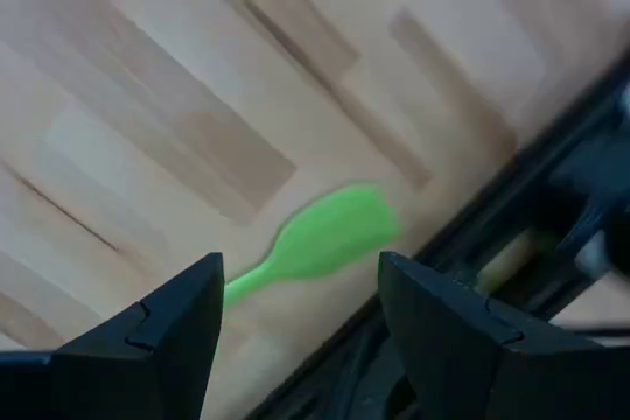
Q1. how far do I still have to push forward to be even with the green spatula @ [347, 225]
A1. About 86 mm, forward only.

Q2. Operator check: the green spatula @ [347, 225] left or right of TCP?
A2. The green spatula @ [347, 225]? right.

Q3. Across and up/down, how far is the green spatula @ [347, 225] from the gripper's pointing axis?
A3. It's 27 mm right and 23 mm down in the gripper's frame.

